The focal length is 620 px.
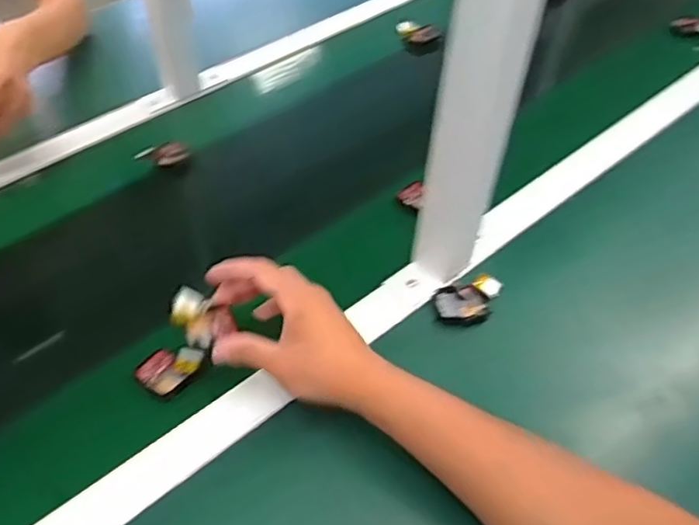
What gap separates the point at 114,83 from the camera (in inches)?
36.54

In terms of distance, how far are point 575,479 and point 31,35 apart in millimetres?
707

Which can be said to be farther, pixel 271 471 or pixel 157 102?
pixel 157 102

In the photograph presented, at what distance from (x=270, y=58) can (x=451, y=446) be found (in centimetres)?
58.9

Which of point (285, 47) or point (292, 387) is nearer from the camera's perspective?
point (292, 387)

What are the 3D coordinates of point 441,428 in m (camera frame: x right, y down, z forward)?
(0.059, 0.109, 0.407)

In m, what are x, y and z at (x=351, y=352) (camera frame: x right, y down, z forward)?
(0.000, 0.064, 0.438)

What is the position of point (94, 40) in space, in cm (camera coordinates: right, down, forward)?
(-37.8, -32.6, 90.6)

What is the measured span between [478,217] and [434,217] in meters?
0.036

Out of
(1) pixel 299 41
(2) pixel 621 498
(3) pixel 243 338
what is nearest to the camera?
(2) pixel 621 498

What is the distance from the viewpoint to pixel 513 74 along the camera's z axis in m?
0.458

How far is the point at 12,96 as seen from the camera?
2.073 feet

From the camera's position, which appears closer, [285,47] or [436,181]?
[436,181]

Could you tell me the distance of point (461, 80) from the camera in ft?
1.518

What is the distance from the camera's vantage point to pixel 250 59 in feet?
2.693

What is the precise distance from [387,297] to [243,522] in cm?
25.5

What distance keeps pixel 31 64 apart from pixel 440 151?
48.4 centimetres

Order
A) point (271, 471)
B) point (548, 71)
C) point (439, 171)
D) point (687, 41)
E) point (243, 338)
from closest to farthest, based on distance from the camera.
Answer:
point (271, 471) → point (243, 338) → point (439, 171) → point (687, 41) → point (548, 71)

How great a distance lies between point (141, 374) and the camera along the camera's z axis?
1.614ft

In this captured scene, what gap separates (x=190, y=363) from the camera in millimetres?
500

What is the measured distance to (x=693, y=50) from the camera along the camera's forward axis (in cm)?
89.2

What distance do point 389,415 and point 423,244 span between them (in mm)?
194

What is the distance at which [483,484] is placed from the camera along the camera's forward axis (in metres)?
0.392
